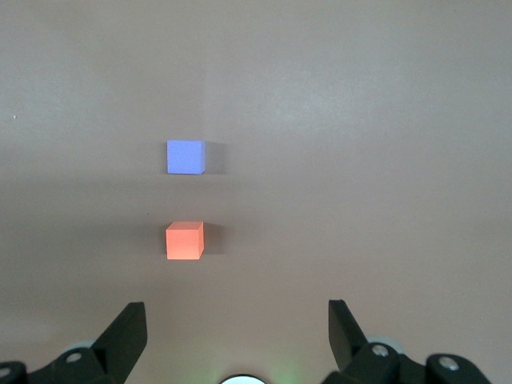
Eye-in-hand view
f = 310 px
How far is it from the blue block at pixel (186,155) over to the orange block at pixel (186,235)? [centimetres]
The distance of the blue block at pixel (186,155) from the orange block at pixel (186,235) is about 15.3 cm.
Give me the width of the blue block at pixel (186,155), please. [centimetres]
For the blue block at pixel (186,155), the width is 6.6 cm.
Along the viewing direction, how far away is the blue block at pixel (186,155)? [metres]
The estimated depth of the blue block at pixel (186,155) from the camera is 0.557 m.
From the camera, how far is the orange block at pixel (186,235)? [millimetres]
Relative to the camera, the orange block at pixel (186,235) sits at a depth of 591 mm.
